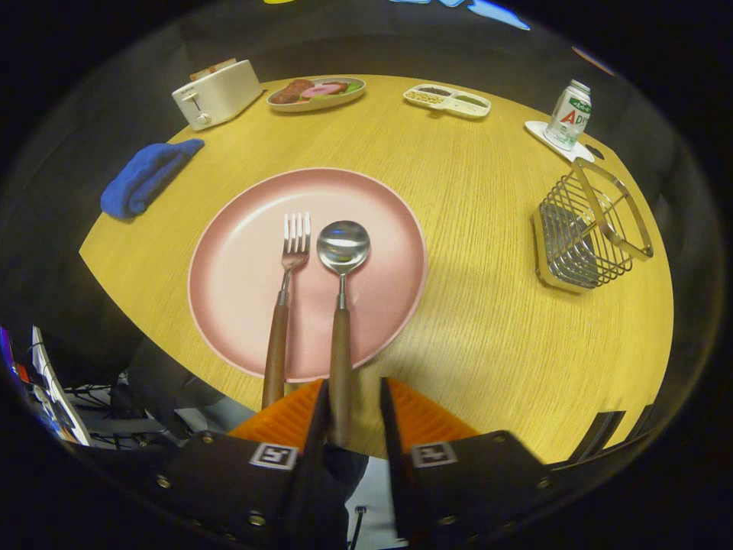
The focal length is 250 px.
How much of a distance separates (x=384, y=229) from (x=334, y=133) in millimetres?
220

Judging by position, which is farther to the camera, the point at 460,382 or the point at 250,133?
the point at 250,133

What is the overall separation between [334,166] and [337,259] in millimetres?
147

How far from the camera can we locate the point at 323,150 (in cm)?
28.0

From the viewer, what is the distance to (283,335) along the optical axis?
0.497 ft

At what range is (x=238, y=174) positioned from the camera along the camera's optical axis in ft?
0.89

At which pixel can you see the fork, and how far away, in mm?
(281, 305), 163 mm

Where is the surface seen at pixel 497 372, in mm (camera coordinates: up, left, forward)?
(-82, -98, 155)

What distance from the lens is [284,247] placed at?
201 mm

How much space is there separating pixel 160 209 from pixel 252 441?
1.214ft

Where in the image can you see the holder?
(584, 233)

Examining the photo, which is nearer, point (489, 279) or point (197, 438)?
point (197, 438)

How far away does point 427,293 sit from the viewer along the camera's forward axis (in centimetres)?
18.6

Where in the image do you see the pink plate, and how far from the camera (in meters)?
(244, 267), 0.199 meters

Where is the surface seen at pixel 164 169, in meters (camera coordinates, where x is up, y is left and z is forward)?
(0.201, 0.320, 0.266)

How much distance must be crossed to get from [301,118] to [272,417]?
18.24 inches

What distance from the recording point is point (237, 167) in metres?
0.28

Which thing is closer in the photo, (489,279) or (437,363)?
(437,363)

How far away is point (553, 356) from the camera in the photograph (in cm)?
15.5

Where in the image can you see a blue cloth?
(145,178)

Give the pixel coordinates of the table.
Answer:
(489, 305)

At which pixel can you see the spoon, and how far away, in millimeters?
[341,305], 168 millimeters

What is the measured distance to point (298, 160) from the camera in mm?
273
